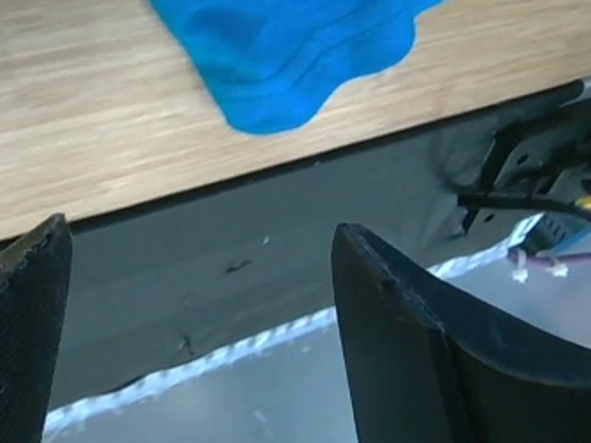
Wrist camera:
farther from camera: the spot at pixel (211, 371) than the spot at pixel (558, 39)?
yes
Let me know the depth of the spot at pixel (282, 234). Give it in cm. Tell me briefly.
27.4 centimetres or so.
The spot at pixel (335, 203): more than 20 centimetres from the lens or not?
yes
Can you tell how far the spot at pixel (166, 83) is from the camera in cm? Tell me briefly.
That's 18.7 centimetres.
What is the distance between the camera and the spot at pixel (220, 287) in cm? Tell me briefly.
About 27.9 centimetres from the camera.
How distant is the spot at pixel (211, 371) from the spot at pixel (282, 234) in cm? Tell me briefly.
That's roughly 9.5 centimetres.
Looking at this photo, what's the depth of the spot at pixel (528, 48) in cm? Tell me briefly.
The depth is 26.7 centimetres.
